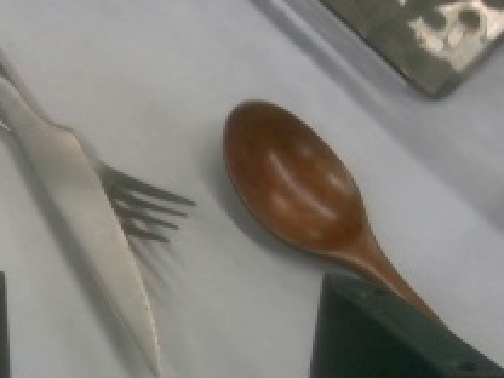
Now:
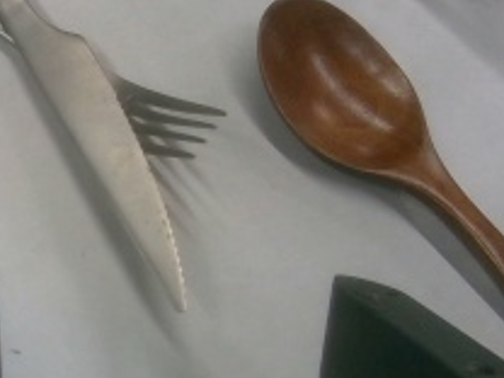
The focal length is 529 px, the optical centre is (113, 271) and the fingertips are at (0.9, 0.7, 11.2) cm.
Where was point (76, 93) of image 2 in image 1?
[65, 179]
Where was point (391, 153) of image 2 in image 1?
[336, 237]
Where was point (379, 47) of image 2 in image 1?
[325, 146]
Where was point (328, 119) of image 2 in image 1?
[283, 206]
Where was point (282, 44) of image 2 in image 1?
[244, 142]
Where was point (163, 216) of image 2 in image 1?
[141, 291]
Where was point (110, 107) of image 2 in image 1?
[95, 193]
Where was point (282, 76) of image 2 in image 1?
[243, 168]
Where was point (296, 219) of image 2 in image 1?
[258, 293]
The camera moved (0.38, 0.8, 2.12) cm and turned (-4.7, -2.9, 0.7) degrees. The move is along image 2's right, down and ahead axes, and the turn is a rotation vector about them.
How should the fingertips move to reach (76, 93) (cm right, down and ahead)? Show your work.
In image 1: (65, 179)
Lens distortion: small
With the camera's turn undone = (65, 179) rotated by (4.7, 2.9, -0.7) degrees = (90, 134)
Parallax in y = 134 - 93 = 41 px
Pixels from centre = 134 - 271 = -137 px
Depth = (focal length · move down - pixels from centre · move ahead) / parallax = (529 · 0.8 - (-137) · 2.12) / 41 = (423.2 - (-290.44)) / 41 = 713.64 / 41 = 17.4 cm
Right of the camera = (x - centre x) · depth / focal length = (76 - 113) · 17.4 / 529 = -1.2 cm
Down from the camera = (y - centre y) · depth / focal length = (93 - 271) · 17.4 / 529 = -5.9 cm
From the fingertips = (right, down, depth) - fingertips = (-1.2, -5.9, 17.4) - (0.9, 0.7, 11.2) = (-2.1, -6.6, 6.2) cm
Would closing now pinch that exact spot? no
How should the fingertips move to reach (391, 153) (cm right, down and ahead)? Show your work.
In image 1: (336, 237)
Lens distortion: small
With the camera's turn undone = (336, 237) rotated by (4.7, 2.9, -0.7) degrees = (370, 189)
Parallax in y = 189 - 153 = 36 px
Pixels from centre = 189 - 271 = -82 px
Depth = (focal length · move down - pixels from centre · move ahead) / parallax = (529 · 0.8 - (-82) · 2.12) / 36 = (423.2 - (-173.84)) / 36 = 597.04 / 36 = 16.6 cm
Right of the camera = (x - centre x) · depth / focal length = (391 - 113) · 16.6 / 529 = 8.7 cm
Down from the camera = (y - centre y) · depth / focal length = (153 - 271) · 16.6 / 529 = -3.7 cm
From the fingertips = (right, down, depth) - fingertips = (8.7, -3.7, 16.6) - (0.9, 0.7, 11.2) = (7.8, -4.4, 5.4) cm
Would closing now pinch that exact spot? no
